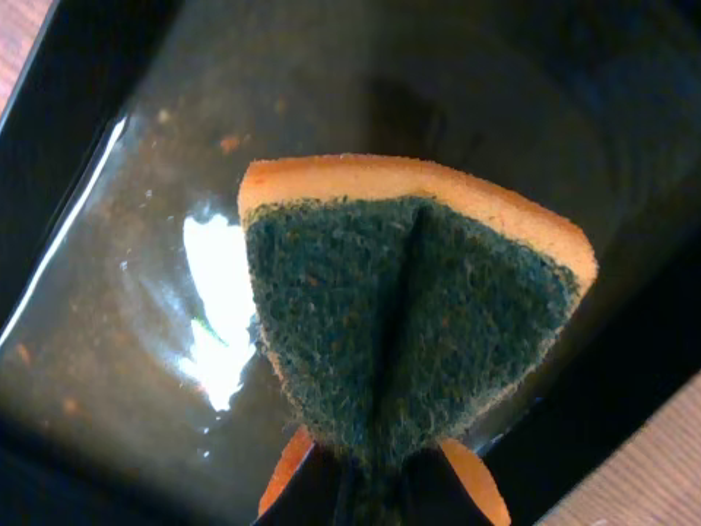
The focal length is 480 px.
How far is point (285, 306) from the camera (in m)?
0.070
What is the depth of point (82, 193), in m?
0.152
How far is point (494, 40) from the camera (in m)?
0.142
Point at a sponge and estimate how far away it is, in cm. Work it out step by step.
Pixel: (422, 276)
Endpoints: (240, 208), (520, 378)
Size in the image = √((520 - 240)² + (378 - 208)²) = 328 px
Actual size ≈ 4.9 cm
Distance = focal length × actual size / size in the image = 480 × 4.9 / 328 = 7.2 cm
